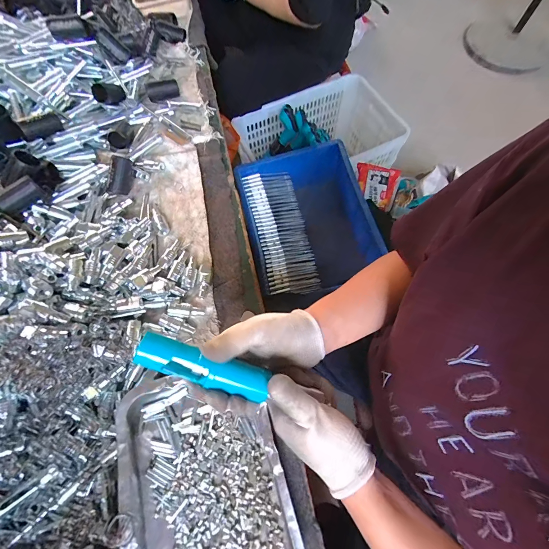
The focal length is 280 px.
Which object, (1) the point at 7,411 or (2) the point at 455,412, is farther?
(1) the point at 7,411

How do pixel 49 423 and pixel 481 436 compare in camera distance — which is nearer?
pixel 481 436

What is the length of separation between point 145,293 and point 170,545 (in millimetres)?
302

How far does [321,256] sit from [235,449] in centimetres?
50.2

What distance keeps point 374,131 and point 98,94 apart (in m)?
0.99

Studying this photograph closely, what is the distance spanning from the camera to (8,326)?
33.3cm

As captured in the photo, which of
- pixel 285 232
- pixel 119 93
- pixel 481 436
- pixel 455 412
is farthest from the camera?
pixel 285 232

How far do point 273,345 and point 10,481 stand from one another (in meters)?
0.32

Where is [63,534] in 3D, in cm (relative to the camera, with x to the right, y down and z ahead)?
(-22.4, 27.6, 29.5)

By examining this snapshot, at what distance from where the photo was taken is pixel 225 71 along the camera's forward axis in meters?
1.21

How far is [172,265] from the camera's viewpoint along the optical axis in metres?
0.43

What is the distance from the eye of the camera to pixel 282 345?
0.27 m

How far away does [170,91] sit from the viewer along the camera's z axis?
1.881 feet

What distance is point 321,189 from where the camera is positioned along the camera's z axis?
2.449 ft

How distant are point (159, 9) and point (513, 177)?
86.1 centimetres

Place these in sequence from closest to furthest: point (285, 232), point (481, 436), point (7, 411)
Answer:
point (481, 436) → point (7, 411) → point (285, 232)

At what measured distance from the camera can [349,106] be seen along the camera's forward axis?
1078mm

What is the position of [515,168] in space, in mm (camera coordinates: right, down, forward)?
(173, -76, 200)

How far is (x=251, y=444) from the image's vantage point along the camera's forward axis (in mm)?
353

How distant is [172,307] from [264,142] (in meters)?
0.90

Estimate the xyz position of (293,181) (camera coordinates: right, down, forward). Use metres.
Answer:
(0.052, -0.260, 0.776)

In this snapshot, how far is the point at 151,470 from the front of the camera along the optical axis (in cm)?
33.9

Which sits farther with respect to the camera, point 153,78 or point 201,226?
point 153,78
